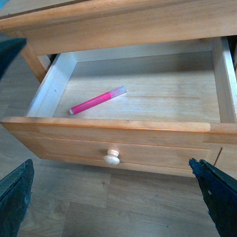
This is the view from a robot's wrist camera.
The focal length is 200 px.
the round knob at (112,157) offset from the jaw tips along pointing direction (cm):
16
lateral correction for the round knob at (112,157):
right
